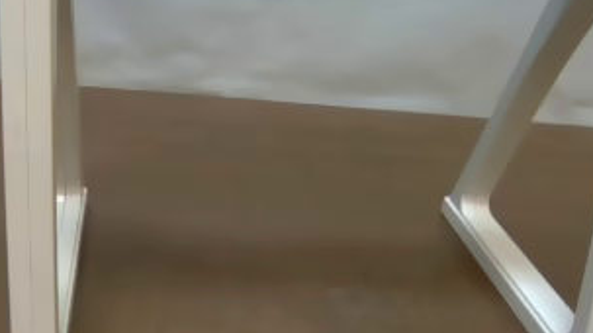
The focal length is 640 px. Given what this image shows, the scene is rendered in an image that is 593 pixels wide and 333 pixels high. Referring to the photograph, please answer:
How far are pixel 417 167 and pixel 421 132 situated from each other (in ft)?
0.235

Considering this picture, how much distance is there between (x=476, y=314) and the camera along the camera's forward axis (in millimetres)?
393

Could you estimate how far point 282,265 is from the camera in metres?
0.405

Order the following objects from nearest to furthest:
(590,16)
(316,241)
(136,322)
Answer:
(136,322)
(590,16)
(316,241)

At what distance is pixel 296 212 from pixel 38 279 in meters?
0.217

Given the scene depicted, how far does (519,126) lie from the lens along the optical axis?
0.429m

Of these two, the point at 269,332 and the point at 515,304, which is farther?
the point at 515,304

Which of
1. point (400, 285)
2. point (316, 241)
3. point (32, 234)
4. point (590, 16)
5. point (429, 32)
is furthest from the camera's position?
point (429, 32)

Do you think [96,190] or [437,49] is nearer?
[96,190]

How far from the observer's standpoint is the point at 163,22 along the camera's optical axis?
1.932 ft

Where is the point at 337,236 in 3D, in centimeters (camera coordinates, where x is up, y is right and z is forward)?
(-4.7, 2.6, 44.3)

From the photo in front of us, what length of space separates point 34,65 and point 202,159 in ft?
0.854

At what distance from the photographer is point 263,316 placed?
360 millimetres

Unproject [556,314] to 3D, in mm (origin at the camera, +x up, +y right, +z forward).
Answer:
(-82, 141, 379)

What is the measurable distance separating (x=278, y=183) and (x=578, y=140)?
31.0cm

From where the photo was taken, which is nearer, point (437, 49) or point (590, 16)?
point (590, 16)

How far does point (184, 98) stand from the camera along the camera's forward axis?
60.7cm

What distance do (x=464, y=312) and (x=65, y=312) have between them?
229mm

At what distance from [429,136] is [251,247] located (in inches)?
9.80

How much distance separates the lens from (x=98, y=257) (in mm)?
381

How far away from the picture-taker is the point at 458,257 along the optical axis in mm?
441

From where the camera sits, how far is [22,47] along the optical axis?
0.251 metres

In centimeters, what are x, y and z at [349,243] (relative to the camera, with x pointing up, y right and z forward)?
(-5.1, 3.3, 43.5)
